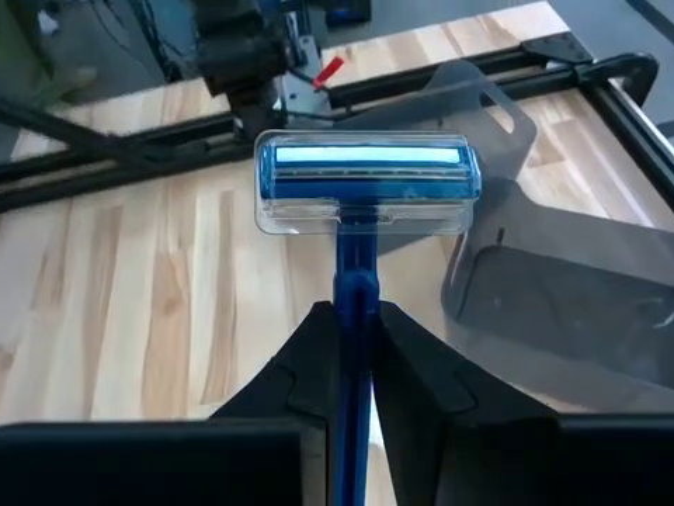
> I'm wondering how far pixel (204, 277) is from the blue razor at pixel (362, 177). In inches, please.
15.4 inches
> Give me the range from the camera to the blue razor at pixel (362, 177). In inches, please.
3.3 inches
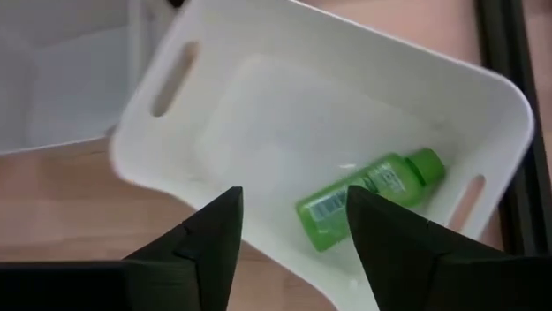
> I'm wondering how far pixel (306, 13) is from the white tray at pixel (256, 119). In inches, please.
3.9 inches
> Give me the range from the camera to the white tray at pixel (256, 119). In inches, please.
9.5 inches
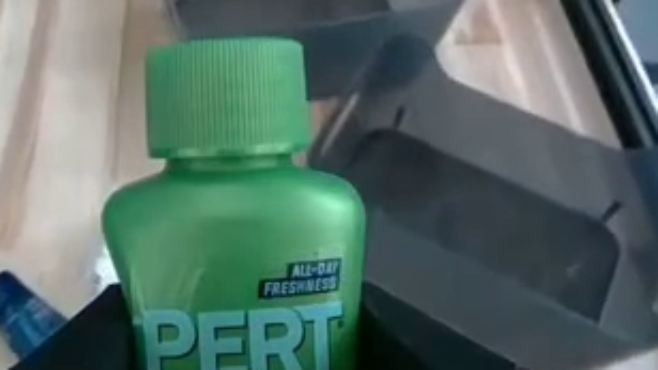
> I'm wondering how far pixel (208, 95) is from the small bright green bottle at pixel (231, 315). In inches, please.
1.1 inches
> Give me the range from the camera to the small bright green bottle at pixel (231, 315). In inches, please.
3.4 inches
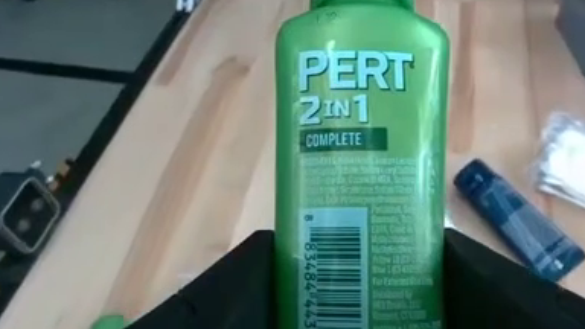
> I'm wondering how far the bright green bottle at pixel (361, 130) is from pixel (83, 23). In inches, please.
91.7 inches
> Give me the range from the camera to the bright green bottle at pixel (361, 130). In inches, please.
3.5 inches
